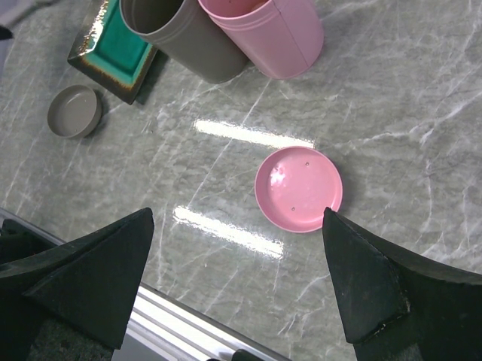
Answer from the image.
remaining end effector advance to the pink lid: 6.6 inches
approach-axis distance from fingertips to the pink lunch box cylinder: 9.4 inches
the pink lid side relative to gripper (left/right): right
